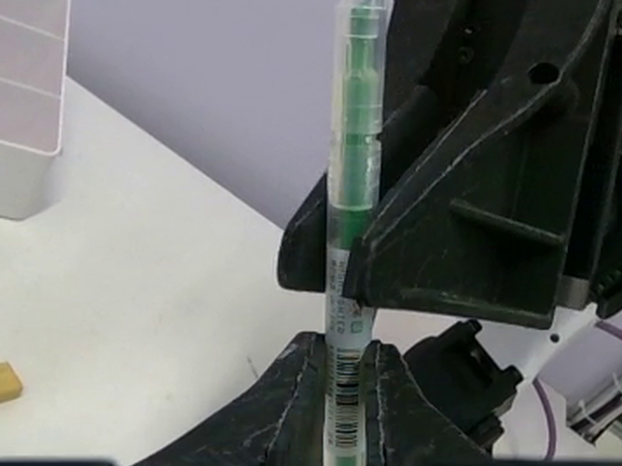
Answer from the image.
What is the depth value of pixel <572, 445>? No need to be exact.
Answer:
About 76 cm.
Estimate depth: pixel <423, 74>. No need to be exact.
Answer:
The depth is 18 cm.
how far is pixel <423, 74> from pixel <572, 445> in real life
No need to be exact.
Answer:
70 cm or so.
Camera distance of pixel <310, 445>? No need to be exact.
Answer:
13 cm or so.
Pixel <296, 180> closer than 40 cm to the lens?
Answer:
No
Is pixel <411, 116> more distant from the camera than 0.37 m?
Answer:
No
